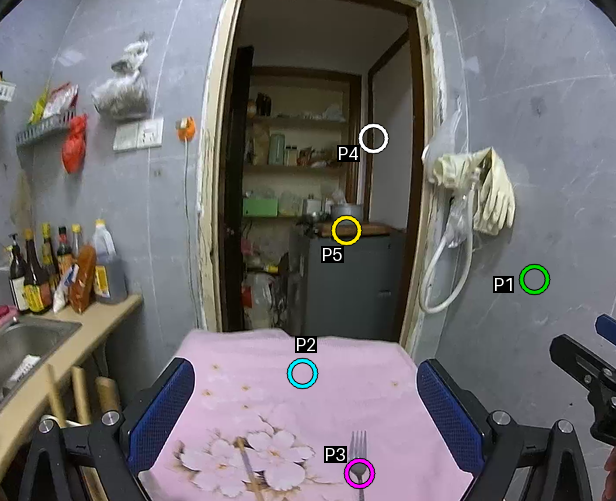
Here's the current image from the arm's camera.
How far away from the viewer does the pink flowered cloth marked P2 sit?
0.5m

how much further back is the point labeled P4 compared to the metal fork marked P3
1.5m

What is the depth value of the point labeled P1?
0.5m

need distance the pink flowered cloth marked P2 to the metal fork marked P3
0.2m

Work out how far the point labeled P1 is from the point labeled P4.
1.6m

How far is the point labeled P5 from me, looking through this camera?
1.2m

